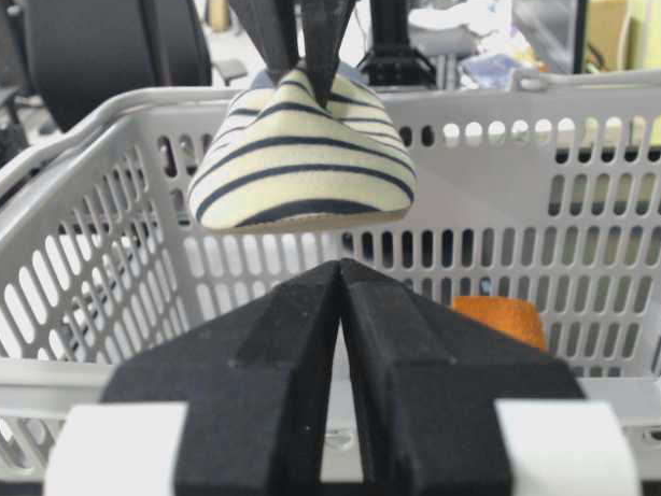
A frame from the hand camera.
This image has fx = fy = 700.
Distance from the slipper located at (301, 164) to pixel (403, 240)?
Somewhere around 0.260 meters.

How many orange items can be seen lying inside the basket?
Just one.

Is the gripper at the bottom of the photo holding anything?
No, its black fingers don't appear to be holding anything.

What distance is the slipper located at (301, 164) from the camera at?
Estimated at 0.208 meters.

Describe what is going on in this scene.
A striped cream and navy item that looks like a slipper is held by dark fingers above a light grey plastic basket with slotted sides. An orange item lies in the basket, and black gripper fingers with white parts reach in from the bottom of the view. Behind the basket is a cluttered room with what looks like a black office chair.

